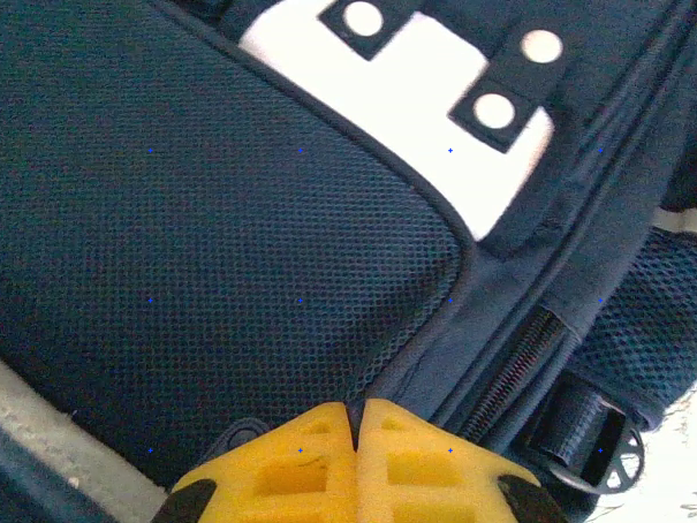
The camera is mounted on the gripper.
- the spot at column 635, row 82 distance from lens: 164 mm
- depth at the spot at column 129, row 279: 120 mm
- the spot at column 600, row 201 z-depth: 153 mm
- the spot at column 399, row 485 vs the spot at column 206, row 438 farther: The spot at column 206, row 438
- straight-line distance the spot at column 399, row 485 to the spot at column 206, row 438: 66 mm
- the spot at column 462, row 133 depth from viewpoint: 154 mm
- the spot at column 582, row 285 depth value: 144 mm
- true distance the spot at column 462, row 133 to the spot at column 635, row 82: 70 mm
